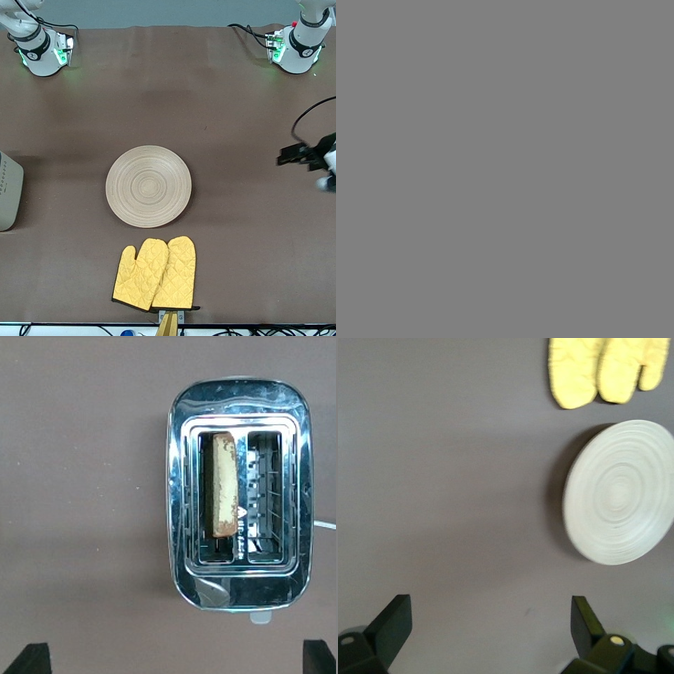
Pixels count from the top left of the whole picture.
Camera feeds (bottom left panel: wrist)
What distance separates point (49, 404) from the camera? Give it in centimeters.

64

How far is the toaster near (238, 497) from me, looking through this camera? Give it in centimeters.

43

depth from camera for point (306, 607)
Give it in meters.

0.62

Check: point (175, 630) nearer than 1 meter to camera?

yes

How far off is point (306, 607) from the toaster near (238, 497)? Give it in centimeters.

29

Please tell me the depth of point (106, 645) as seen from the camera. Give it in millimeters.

662

